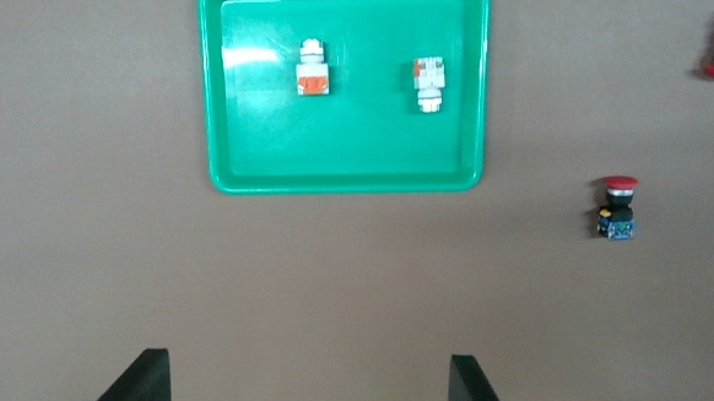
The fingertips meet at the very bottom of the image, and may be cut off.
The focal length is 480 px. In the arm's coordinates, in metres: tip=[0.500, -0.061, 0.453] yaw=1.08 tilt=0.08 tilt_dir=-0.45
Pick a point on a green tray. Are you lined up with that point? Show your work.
Green tray: at (342, 183)
Spot straight below the gripper: (330, 193)
Offset right in the picture ≈ 0.015 m
Offset up in the picture ≈ 0.012 m
Picture right, in the arm's axes = (cos(yaw), sin(yaw)) = (cos(1.08), sin(1.08)) = (0.471, 0.882)
Picture up, in the arm's axes = (-sin(yaw), cos(yaw)) = (-0.882, 0.471)
Move = offset right × picture right + offset up × picture up = 0.015 × (0.471, 0.882) + 0.012 × (-0.882, 0.471) = (-0.004, 0.019) m
New position = tip + move = (0.500, -0.061) + (-0.004, 0.019) = (0.496, -0.042) m
Length of the move = √((-0.004)² + 0.019²) = 0.019 m
Lined up (within 0.02 m)? 0.019 < 0.02, so yes
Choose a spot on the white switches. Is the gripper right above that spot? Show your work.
White switches: at (313, 68)
Spot straight below the gripper: (330, 193)
Offset right in the picture ≈ -0.017 m
Offset up in the picture ≈ 0.151 m
Picture right, in the arm's axes = (cos(yaw), sin(yaw)) = (cos(1.08), sin(1.08)) = (0.471, 0.882)
Picture up, in the arm's axes = (-sin(yaw), cos(yaw)) = (-0.882, 0.471)
Move = offset right × picture right + offset up × picture up = -0.017 × (0.471, 0.882) + 0.151 × (-0.882, 0.471) = (-0.141, 0.056) m
New position = tip + move = (0.500, -0.061) + (-0.141, 0.056) = (0.359, -0.005) m
Length of the move = √((-0.141)² + 0.056²) = 0.152 m
Lined up (within 0.02 m)? 0.152 ≥ 0.02, so no
